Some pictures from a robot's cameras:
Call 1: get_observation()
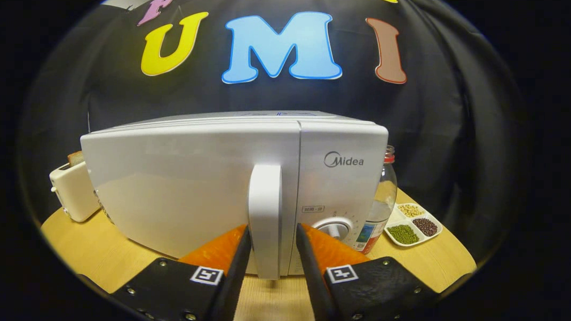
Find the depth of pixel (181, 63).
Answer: 422 mm
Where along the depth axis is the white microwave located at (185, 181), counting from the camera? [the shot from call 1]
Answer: 123 mm
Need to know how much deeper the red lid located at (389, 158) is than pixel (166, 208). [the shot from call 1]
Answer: 23 mm
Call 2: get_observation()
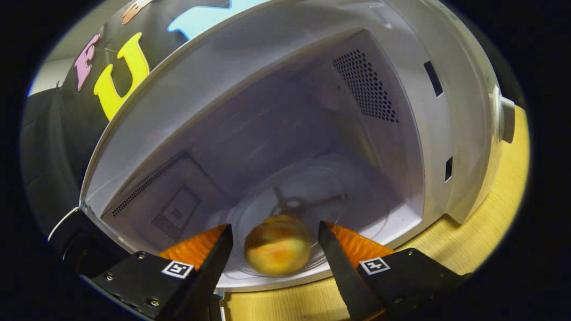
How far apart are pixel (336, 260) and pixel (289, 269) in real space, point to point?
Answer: 41 mm
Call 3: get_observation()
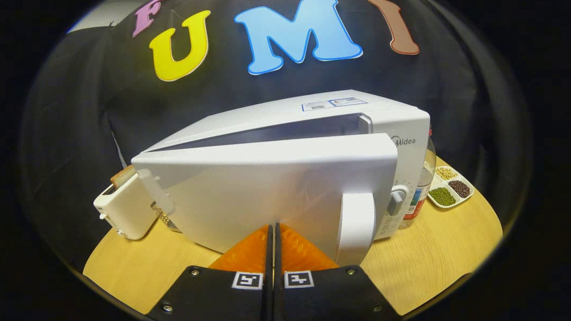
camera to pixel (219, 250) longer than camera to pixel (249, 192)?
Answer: yes
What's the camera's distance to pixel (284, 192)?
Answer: 125 mm
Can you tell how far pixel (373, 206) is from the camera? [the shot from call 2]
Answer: 153 mm
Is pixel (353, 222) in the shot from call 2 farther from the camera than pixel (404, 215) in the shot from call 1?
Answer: no
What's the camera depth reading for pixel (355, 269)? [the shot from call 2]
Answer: 71 mm
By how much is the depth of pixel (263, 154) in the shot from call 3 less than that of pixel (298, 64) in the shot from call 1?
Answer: 307 mm
